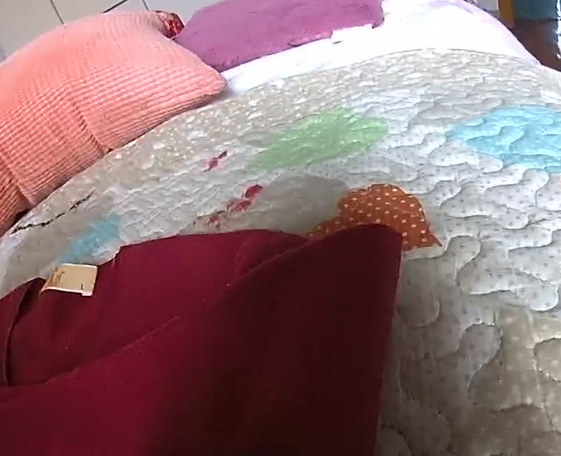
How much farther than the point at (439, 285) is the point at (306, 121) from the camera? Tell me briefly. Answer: About 157 mm.
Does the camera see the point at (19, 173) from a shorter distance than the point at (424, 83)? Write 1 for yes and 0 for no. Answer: 0
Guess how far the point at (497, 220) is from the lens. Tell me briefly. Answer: It's 173 mm away.
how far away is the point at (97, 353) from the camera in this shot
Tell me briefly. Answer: Roughly 194 mm from the viewpoint.
